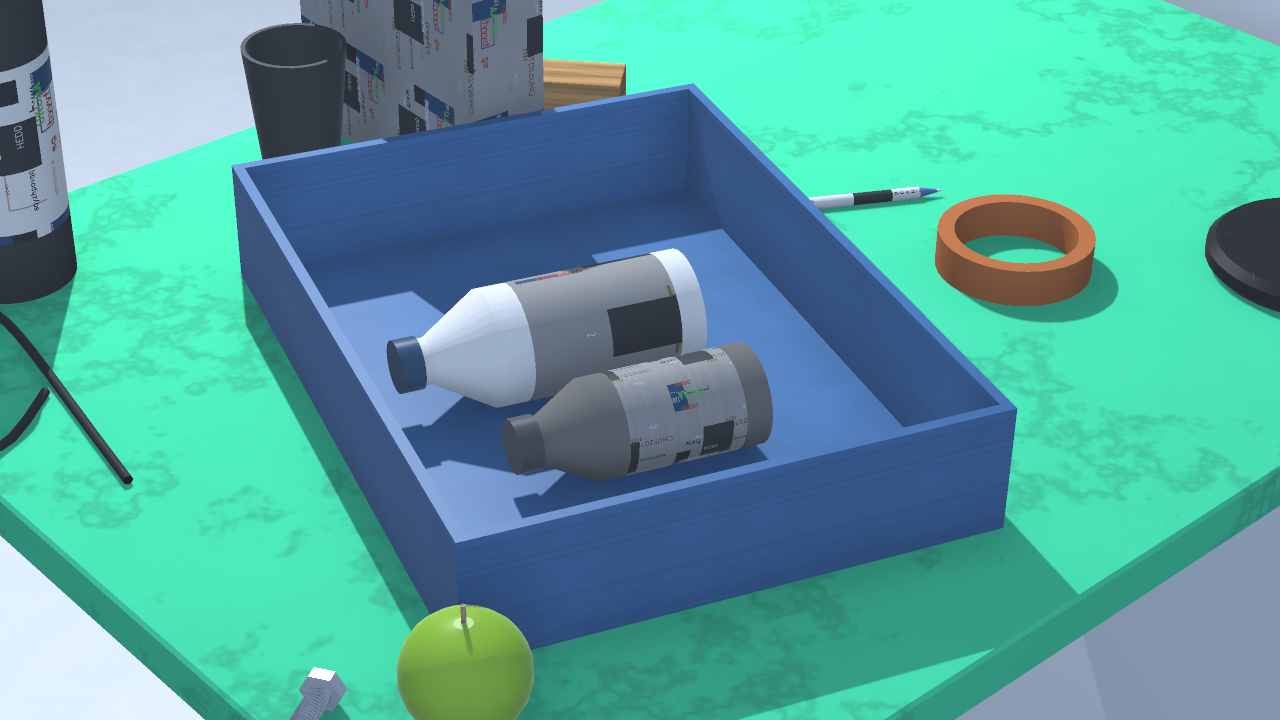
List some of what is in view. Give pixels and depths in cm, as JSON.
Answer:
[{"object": "pen", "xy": [871, 197], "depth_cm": 153.3}]

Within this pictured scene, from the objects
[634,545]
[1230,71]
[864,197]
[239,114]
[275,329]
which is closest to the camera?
[634,545]

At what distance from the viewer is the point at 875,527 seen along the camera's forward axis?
1.21 m

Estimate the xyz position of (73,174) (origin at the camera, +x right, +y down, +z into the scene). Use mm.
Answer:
(-793, -260, 3339)

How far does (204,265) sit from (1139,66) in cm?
69.3

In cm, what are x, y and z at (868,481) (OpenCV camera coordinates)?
(11.4, 6.1, 118.9)

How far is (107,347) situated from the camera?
1.38 m

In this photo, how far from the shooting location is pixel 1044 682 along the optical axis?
220.0 cm

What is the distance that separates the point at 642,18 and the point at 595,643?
0.73 metres

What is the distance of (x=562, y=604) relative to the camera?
1149 mm

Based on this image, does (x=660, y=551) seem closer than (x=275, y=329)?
Yes

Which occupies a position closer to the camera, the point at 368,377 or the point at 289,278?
the point at 368,377

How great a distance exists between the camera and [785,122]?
5.361 feet

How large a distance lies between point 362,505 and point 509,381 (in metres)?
0.11

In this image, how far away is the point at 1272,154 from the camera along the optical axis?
160.3 cm

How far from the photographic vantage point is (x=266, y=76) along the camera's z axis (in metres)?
1.48

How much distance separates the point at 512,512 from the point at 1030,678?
1.08 m

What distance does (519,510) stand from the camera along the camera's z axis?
124.7 cm
